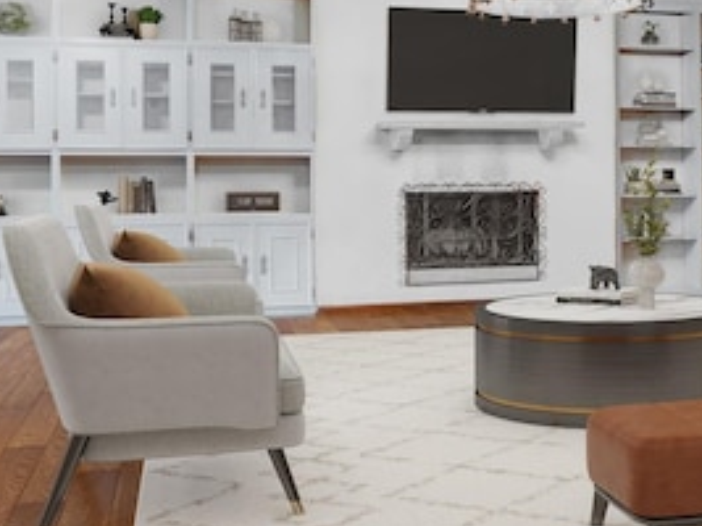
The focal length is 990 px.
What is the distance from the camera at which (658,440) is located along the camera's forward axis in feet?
8.81

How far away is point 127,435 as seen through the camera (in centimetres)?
310

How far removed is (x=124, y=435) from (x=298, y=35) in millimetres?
5453

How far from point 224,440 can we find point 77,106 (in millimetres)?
4918

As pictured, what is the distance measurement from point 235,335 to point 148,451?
17.8 inches

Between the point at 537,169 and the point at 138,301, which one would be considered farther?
the point at 537,169

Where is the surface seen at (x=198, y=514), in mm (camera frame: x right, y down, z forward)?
(-486, 805, 3336)

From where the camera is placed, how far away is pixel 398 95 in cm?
790

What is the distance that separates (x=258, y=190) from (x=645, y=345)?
4466 mm

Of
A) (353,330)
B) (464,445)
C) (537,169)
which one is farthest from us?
(537,169)

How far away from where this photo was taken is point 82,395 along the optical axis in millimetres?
3006

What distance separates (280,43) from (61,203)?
6.76 ft

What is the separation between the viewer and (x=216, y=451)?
3.16 meters

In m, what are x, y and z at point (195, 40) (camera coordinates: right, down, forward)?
(-1.18, -1.71, 7.58)

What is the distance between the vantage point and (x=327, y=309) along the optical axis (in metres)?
7.92

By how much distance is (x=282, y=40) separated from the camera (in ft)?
26.2

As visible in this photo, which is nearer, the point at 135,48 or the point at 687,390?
the point at 687,390

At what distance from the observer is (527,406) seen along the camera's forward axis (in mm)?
4296

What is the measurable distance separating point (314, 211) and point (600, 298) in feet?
11.3

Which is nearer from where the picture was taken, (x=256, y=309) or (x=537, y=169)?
(x=256, y=309)

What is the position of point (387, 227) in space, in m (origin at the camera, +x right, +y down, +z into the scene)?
(0.31, -0.30, 8.01)

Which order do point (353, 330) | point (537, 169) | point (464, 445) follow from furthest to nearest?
point (537, 169), point (353, 330), point (464, 445)

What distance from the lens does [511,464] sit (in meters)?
3.75
